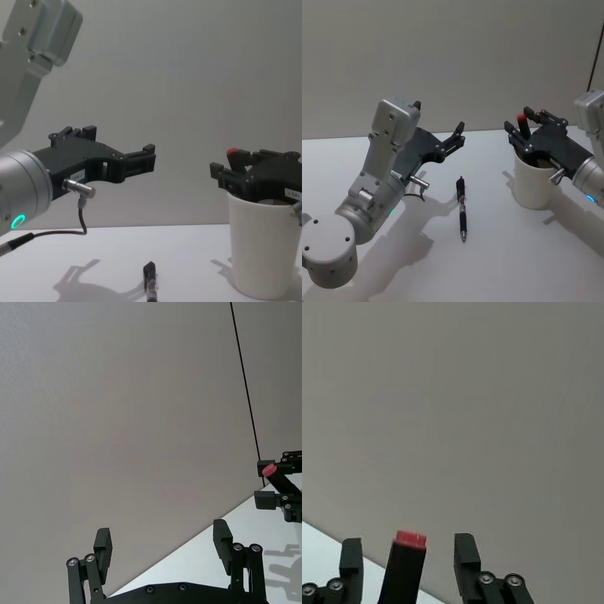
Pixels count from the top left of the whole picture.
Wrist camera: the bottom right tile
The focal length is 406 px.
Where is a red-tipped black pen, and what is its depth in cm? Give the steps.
Pixel: (402, 575)
Edges: (383, 584), (418, 591)
Size in the image = sqrt((418 - 383)^2 + (591 - 584)^2) = 36 px
True size ≈ 1.2 cm
Depth = focal length * true size / size in the image = 406 * 1.2 / 36 = 13.5 cm
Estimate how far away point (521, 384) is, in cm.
28.0
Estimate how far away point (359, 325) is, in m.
0.34
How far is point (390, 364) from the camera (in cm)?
32.9
